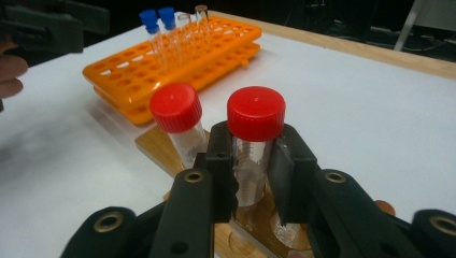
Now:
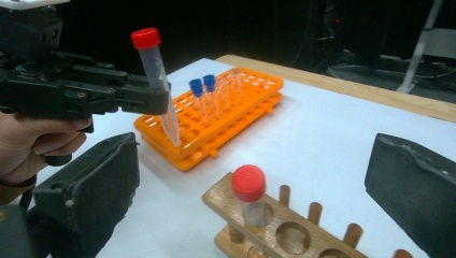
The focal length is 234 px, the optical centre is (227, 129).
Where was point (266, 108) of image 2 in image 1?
[240, 59]
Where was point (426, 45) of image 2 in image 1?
[418, 15]
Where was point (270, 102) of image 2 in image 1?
[245, 54]
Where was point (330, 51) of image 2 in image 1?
[320, 20]
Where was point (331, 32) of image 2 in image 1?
[322, 0]
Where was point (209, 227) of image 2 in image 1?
[161, 186]
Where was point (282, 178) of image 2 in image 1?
hidden
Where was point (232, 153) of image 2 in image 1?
hidden
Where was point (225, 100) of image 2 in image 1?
[192, 47]
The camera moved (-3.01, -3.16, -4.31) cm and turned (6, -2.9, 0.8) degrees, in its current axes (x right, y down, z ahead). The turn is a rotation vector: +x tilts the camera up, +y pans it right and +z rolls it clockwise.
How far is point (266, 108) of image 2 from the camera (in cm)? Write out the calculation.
In image 1: (240, 59)
Lens distortion: small
Without the rotation = (240, 59) rotated by (-6, 2.9, -0.8) degrees = (251, 85)
Disparity in y = 85 - 108 = -23 px
Pixels from centre = 85 - 129 = -44 px
Depth = (focal length * move down - pixels from centre * move ahead) / disparity = (234 * (-3.16) - (-44) * (-4.31)) / (-23) = (-739.44 - 189.64) / (-23) = -929.08 / (-23) = 40.4 cm
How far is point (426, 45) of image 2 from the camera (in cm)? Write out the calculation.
In image 1: (418, 15)
Lens distortion: small
Without the rotation = (418, 15) rotated by (-6, 2.9, -0.8) degrees = (428, 37)
Disparity in y = 37 - 45 = -8 px, too small to triangulate
Depth: about 133.0 cm
